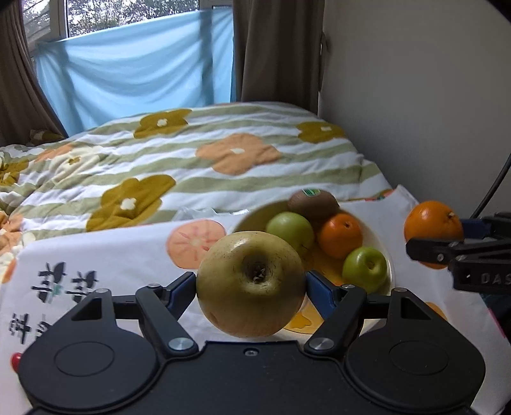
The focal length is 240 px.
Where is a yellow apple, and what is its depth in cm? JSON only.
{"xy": [251, 275], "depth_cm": 12.2}
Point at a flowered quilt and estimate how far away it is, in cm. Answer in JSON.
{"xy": [126, 172], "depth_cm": 74.5}
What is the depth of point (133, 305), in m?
0.09
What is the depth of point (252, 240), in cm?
12.8
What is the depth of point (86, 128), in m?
1.22
